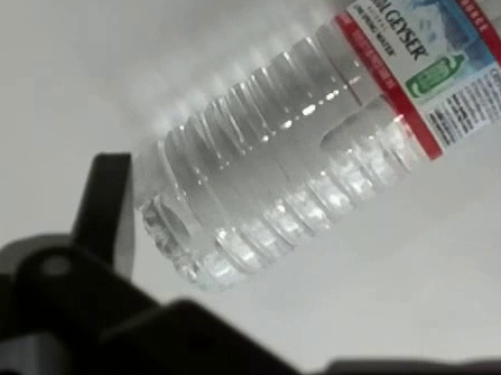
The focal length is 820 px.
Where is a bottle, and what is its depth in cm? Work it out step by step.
Pixel: (437, 54)
Opposite edges: (345, 10), (437, 156)
Apparent span = sqrt((437 - 345)**2 + (156 - 10)**2) = 173 px
True span ~ 6.1 cm
Distance from the camera = focal length * true span / apparent span = 820 * 6.1 / 173 = 28.9 cm
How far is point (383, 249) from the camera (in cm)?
37.0
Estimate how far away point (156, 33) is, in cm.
33.7
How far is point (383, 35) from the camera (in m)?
0.282
